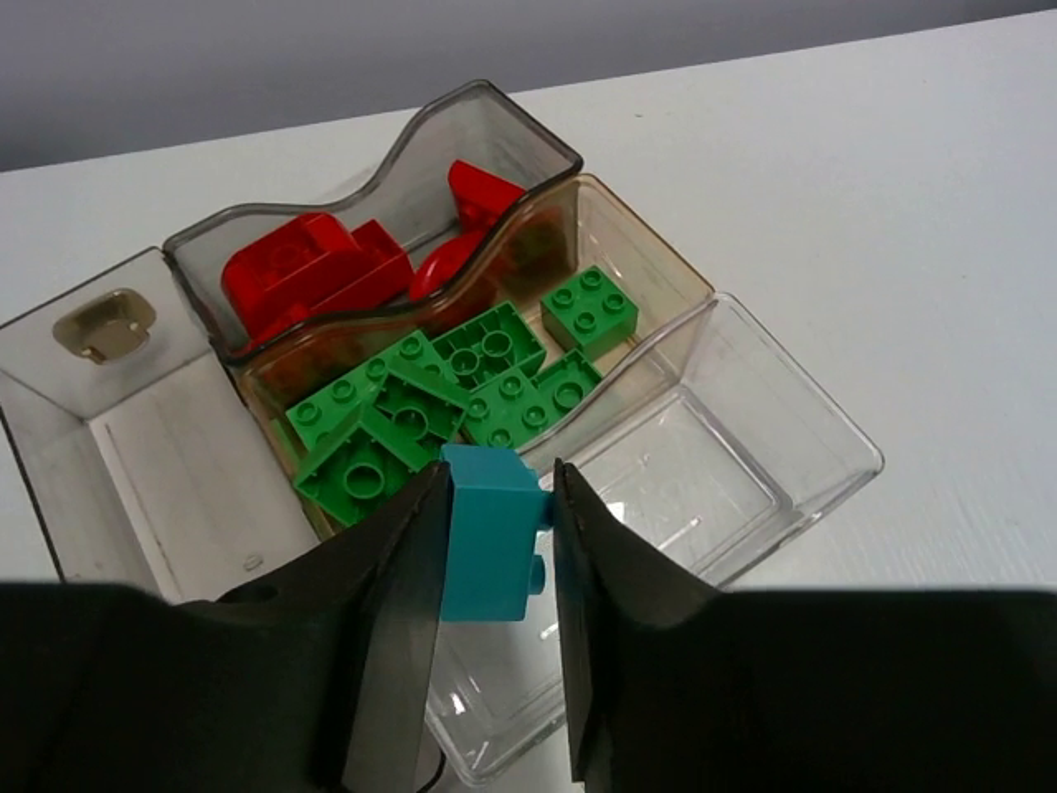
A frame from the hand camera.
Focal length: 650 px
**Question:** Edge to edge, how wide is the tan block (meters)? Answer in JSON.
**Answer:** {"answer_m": 0.037}

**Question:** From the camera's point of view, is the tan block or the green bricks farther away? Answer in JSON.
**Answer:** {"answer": "tan block"}

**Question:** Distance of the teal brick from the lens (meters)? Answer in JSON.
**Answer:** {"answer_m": 0.135}

